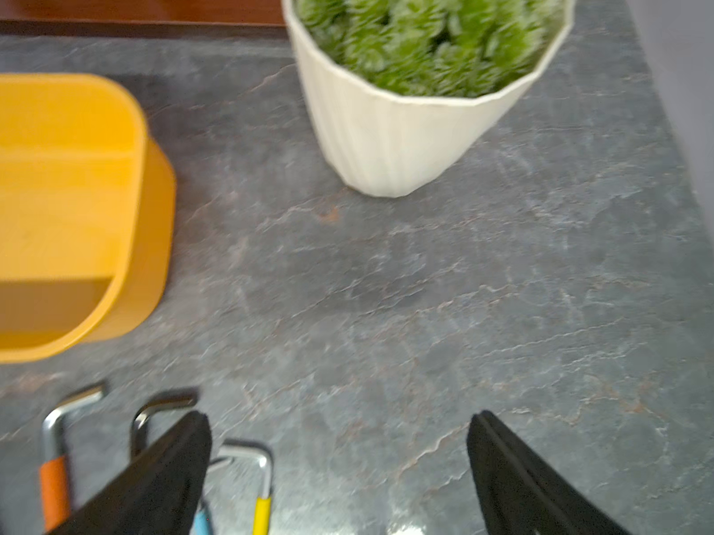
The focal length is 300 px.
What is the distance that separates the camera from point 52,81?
6.88 inches

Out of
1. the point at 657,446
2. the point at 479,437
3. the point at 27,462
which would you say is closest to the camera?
the point at 479,437

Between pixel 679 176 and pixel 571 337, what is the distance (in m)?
0.171

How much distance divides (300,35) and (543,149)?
236 mm

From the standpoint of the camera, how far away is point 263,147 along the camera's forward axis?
0.818 ft

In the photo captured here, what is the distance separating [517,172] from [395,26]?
185 millimetres

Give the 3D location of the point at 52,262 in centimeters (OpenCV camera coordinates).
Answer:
(-23.1, -0.3, 20.9)

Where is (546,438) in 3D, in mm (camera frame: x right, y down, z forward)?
(135, 115, 229)

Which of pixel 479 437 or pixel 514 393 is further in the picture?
pixel 514 393

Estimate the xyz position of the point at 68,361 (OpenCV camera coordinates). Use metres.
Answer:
(-0.207, 0.063, 0.200)

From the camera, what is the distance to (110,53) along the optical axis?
0.834 ft

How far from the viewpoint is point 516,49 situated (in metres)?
0.128

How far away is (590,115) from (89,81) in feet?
1.302

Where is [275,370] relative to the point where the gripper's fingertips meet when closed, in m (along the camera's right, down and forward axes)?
(-0.052, 0.020, 0.117)

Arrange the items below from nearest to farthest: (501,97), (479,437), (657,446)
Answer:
(479,437)
(501,97)
(657,446)

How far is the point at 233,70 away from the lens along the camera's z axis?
262 mm

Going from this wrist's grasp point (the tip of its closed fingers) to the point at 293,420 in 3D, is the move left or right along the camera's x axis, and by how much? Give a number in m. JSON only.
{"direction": "left", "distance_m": 0.038}

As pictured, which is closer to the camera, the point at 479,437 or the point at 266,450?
the point at 479,437

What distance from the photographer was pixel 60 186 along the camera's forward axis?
0.221 metres

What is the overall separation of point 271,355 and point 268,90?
214 millimetres

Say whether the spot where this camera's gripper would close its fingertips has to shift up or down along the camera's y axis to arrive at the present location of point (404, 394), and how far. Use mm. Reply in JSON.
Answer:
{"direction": "down", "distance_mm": 37}

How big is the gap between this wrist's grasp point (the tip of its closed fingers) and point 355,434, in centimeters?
13.1

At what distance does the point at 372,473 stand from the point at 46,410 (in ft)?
0.750

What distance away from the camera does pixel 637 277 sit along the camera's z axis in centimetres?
26.2

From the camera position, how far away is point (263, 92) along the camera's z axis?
0.261 meters

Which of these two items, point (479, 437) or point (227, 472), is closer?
point (479, 437)

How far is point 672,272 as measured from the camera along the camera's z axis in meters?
0.266
